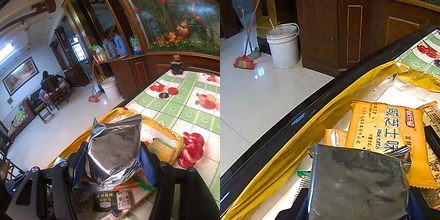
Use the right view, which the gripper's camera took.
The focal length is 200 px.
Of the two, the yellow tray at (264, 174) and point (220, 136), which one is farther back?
point (220, 136)
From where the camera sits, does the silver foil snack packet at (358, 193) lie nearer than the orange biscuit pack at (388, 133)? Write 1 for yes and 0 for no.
1
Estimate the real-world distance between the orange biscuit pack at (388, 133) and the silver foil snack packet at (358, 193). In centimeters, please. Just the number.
7.2
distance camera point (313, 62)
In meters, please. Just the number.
1.745
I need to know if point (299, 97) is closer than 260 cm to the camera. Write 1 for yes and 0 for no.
1
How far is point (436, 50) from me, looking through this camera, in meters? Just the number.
0.404
